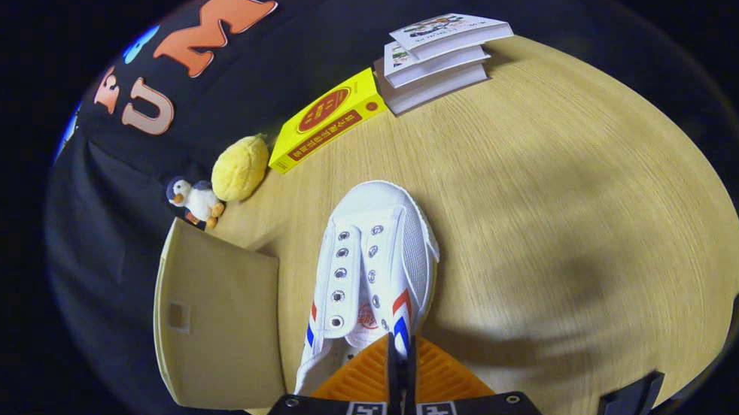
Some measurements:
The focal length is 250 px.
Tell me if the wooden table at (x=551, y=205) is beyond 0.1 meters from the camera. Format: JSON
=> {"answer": true}
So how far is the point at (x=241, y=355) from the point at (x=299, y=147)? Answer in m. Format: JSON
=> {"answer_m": 0.402}
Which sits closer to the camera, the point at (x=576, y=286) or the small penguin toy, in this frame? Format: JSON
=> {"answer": "point at (x=576, y=286)"}
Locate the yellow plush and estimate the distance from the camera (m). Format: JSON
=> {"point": [241, 168], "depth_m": 0.503}
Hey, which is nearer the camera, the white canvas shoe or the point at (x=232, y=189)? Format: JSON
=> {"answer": "white canvas shoe"}
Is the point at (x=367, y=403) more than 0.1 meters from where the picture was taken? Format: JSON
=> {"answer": false}
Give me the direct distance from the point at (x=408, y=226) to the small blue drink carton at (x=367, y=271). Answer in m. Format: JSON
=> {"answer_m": null}
